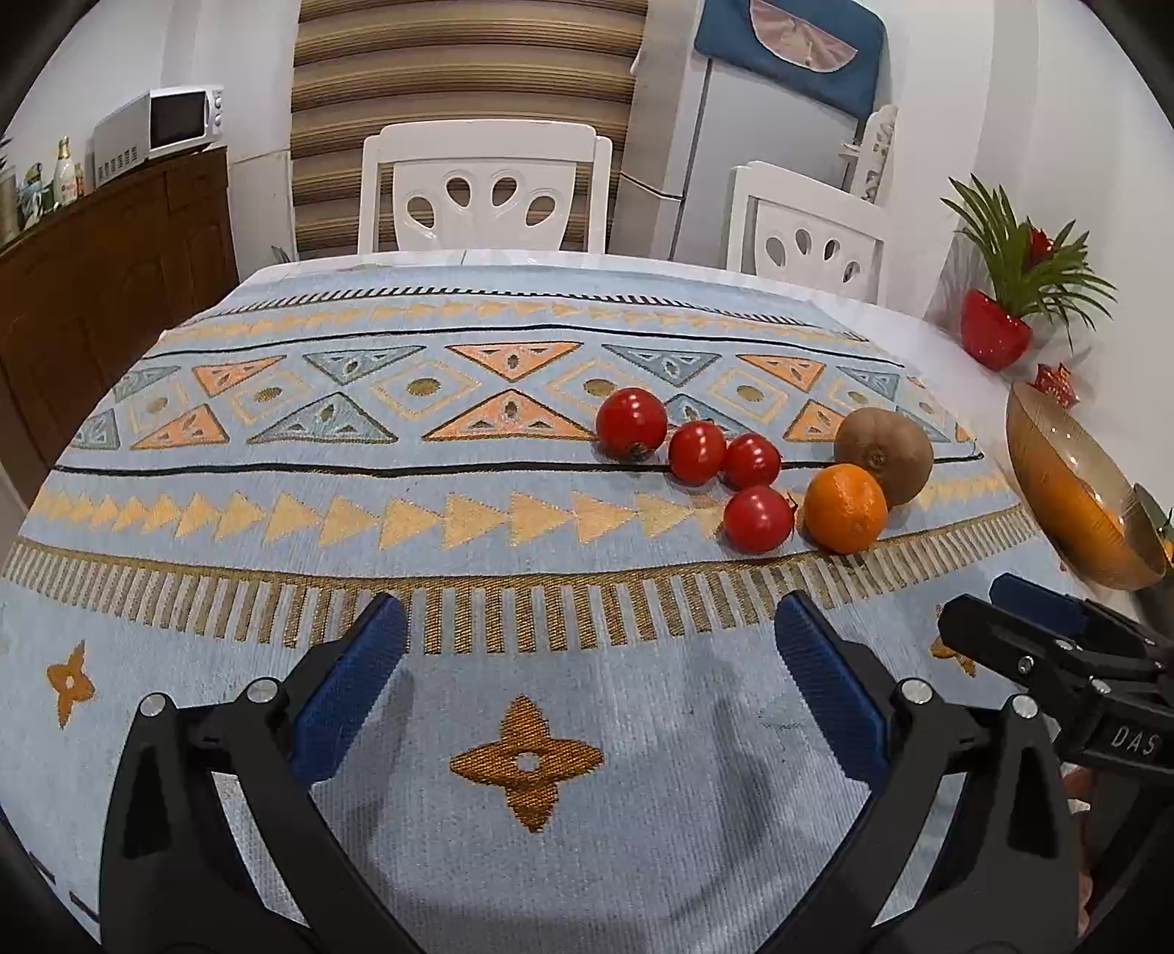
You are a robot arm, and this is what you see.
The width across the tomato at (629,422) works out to 1.3 in.
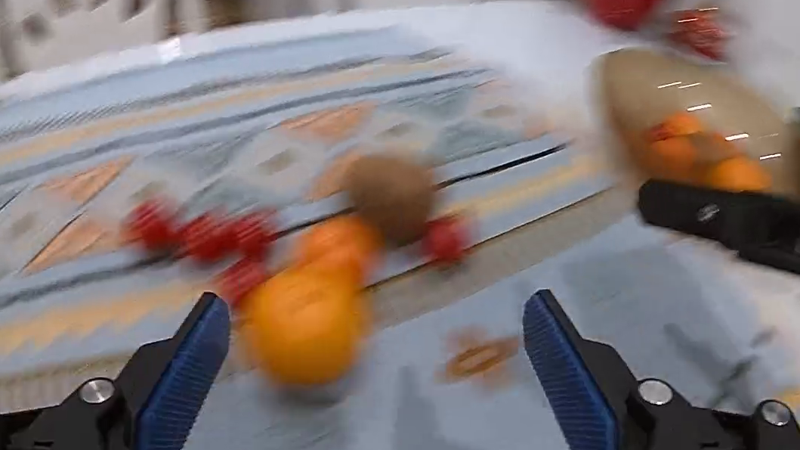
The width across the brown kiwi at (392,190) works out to 1.9 in.
